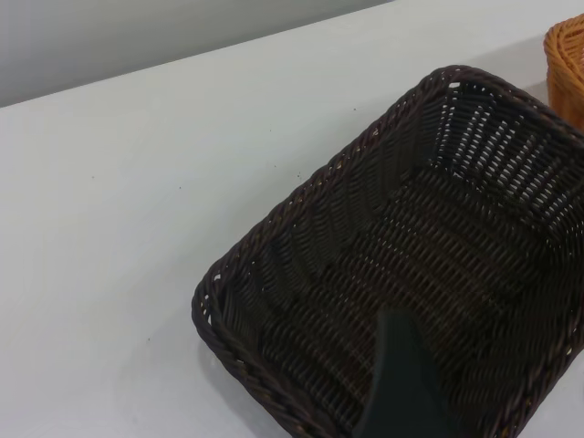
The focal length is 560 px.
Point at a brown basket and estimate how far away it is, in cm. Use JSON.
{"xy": [444, 216], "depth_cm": 48.5}
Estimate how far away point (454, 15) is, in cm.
64.9
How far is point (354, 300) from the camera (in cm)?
44.4
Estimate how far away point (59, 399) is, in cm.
42.0
